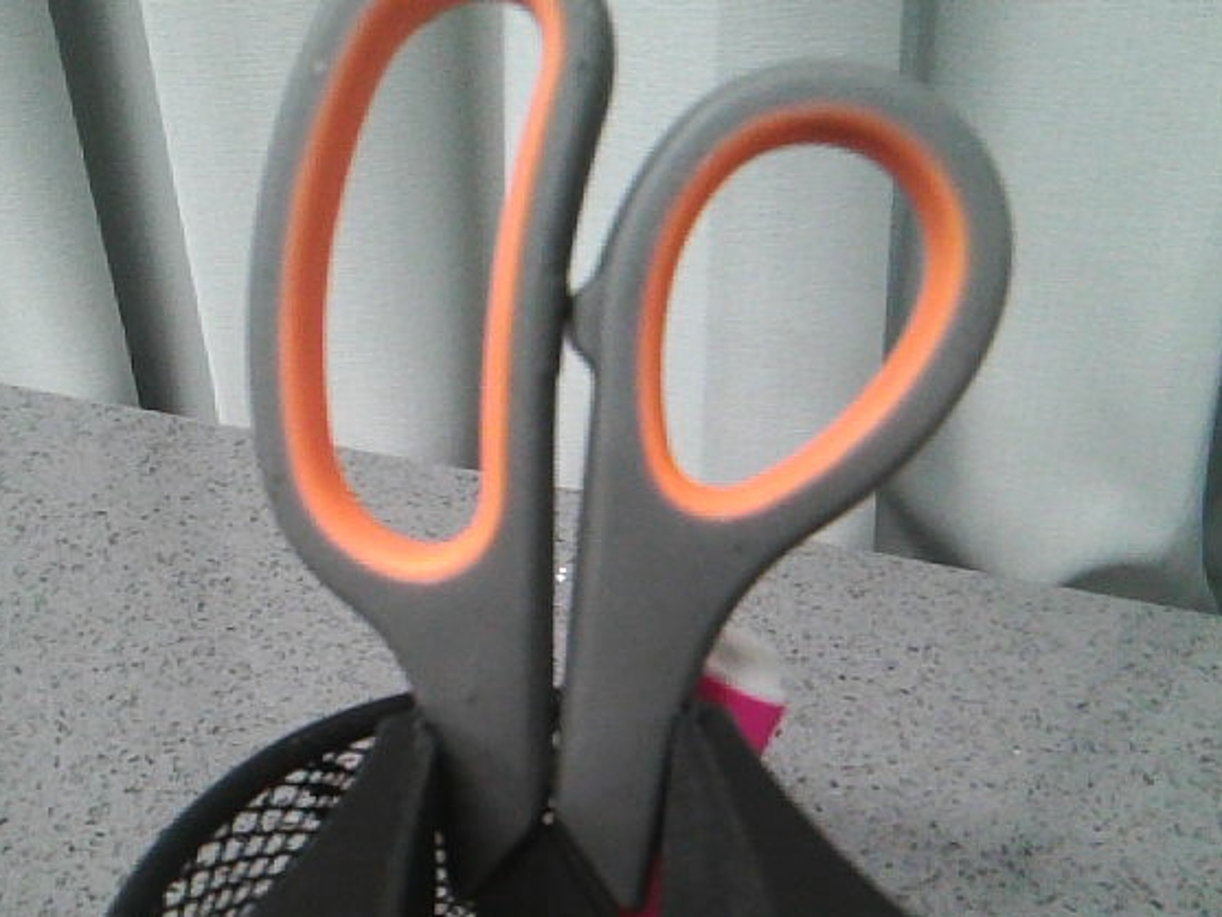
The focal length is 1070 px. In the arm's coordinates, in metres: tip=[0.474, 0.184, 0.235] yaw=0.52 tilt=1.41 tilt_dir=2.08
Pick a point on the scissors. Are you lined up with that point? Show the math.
Scissors: at (632, 560)
Spot straight below the gripper: (563, 795)
Gap right in the image ≈ 0.006 m
Gap up in the image ≈ -0.003 m
Image right, in the arm's axes = (cos(yaw), sin(yaw)) = (cos(0.52), sin(0.52)) = (0.868, 0.497)
Image up, in the arm's axes = (-sin(yaw), cos(yaw)) = (-0.497, 0.868)
Move = gap right × image right + gap up × image up = 0.006 × (0.868, 0.497) + (-0.003) × (-0.497, 0.868) = (0.007, 0.000) m
Target = tip + move = (0.474, 0.184) + (0.007, 0.000) = (0.481, 0.184) m
Length of the move = √(0.007² + 0.000²) = 0.007 m
Lined up (within 0.02 m)? 0.007 < 0.02, so yes
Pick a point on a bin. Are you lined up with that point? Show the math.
Bin: at (218, 878)
Spot straight below the gripper: (563, 795)
Gap right in the image ≈ -0.045 m
Gap up in the image ≈ 0.012 m (as if seen from straight overhead; perspective puts the point's pixel below the landing spot)
Image right, in the arm's axes = (cos(yaw), sin(yaw)) = (cos(0.52), sin(0.52)) = (0.868, 0.497)
Image up, in the arm's axes = (-sin(yaw), cos(yaw)) = (-0.497, 0.868)
Move = gap right × image right + gap up × image up = -0.045 × (0.868, 0.497) + 0.012 × (-0.497, 0.868) = (-0.045, -0.012) m
Target = tip + move = (0.474, 0.184) + (-0.045, -0.012) = (0.429, 0.172) m
Length of the move = √((-0.045)² + (-0.012)²) = 0.047 m
Lined up (within 0.02 m)? 0.047 ≥ 0.02, so no
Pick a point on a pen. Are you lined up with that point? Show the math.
Pen: at (738, 703)
Spot straight below the gripper: (563, 795)
Gap right in the image ≈ 0.019 m
Gap up in the image ≈ 0.007 m
Image right, in the arm's axes = (cos(yaw), sin(yaw)) = (cos(0.52), sin(0.52)) = (0.868, 0.497)
Image up, in the arm's axes = (-sin(yaw), cos(yaw)) = (-0.497, 0.868)
Move = gap right × image right + gap up × image up = 0.019 × (0.868, 0.497) + 0.007 × (-0.497, 0.868) = (0.013, 0.016) m
Target = tip + move = (0.474, 0.184) + (0.013, 0.016) = (0.487, 0.200) m
Length of the move = √(0.013² + 0.016²) = 0.021 m
Lined up (within 0.02 m)? 0.021 ≥ 0.02, so no
